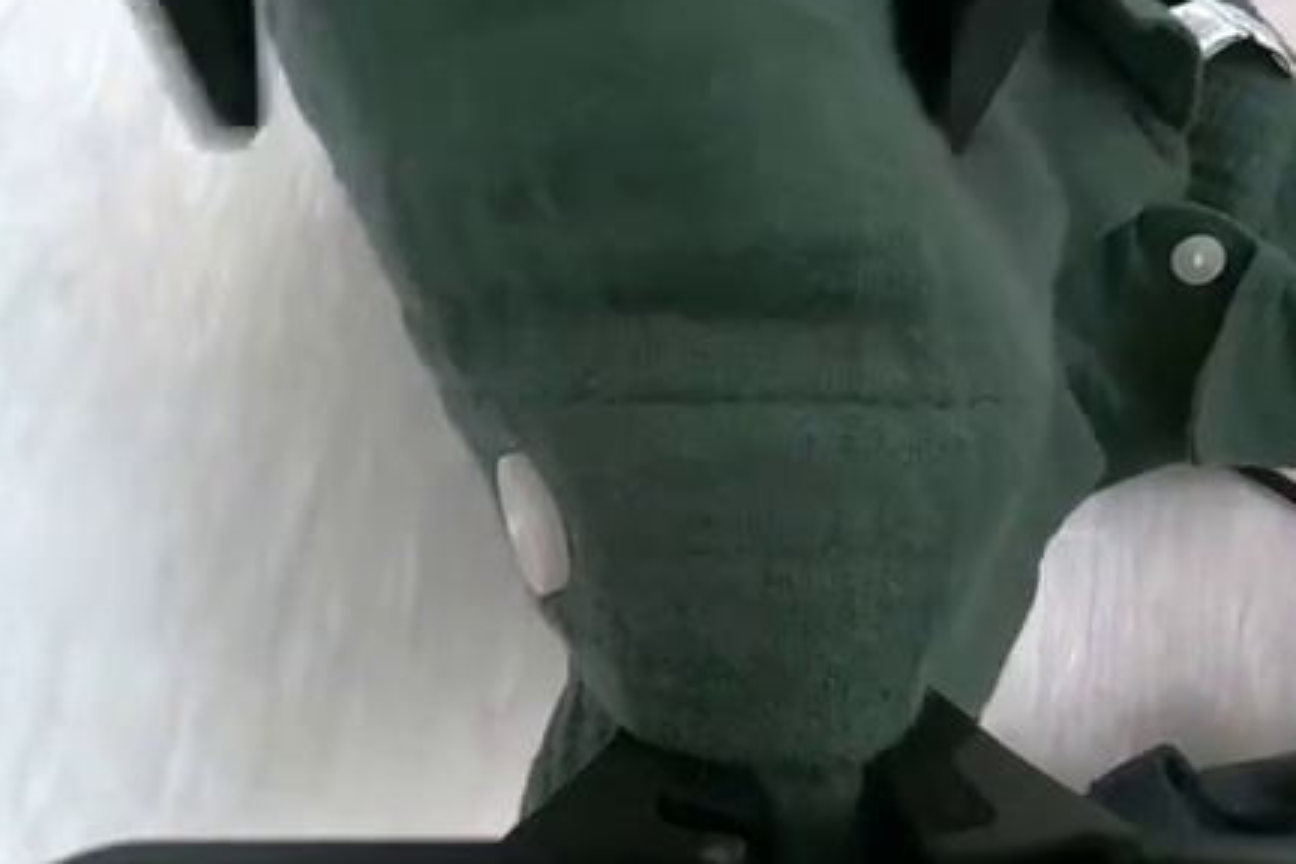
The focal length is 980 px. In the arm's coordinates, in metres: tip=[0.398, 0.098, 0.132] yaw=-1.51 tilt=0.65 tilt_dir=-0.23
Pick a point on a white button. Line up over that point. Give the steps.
White button: pixel (532, 517)
Where the gripper would land: (758, 644)
Gap right in the picture ≈ -0.027 m
Gap up in the picture ≈ 0.008 m
Picture right, in the arm's axes = (cos(yaw), sin(yaw)) = (cos(-1.51), sin(-1.51)) = (0.061, -0.998)
Picture up, in the arm's axes = (-sin(yaw), cos(yaw)) = (0.998, 0.061)
Move = gap right × picture right + gap up × picture up = -0.027 × (0.061, -0.998) + 0.008 × (0.998, 0.061) = (0.006, 0.027) m
Goal = tip + move = (0.398, 0.098) + (0.006, 0.027) = (0.404, 0.125) m
Length of the move = √(0.006² + 0.027²) = 0.028 m
Already lined up (within 0.02 m)? 0.028 ≥ 0.02, so no
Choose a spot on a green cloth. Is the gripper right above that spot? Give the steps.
Green cloth: pixel (826, 340)
Where the gripper would land: (758, 644)
Gap right in the picture ≈ -0.005 m (as if seen from straight overhead; perspective puts the point's pixel right of the landing spot)
Gap up in the picture ≈ 0.021 m
Picture right, in the arm's axes = (cos(yaw), sin(yaw)) = (cos(-1.51), sin(-1.51)) = (0.061, -0.998)
Picture up, in the arm's axes = (-sin(yaw), cos(yaw)) = (0.998, 0.061)
Move = gap right × picture right + gap up × picture up = -0.005 × (0.061, -0.998) + 0.021 × (0.998, 0.061) = (0.021, 0.006) m
Goal = tip + move = (0.398, 0.098) + (0.021, 0.006) = (0.419, 0.104) m
Length of the move = √(0.021² + 0.006²) = 0.022 m
Lined up (within 0.02 m)? 0.022 ≥ 0.02, so no
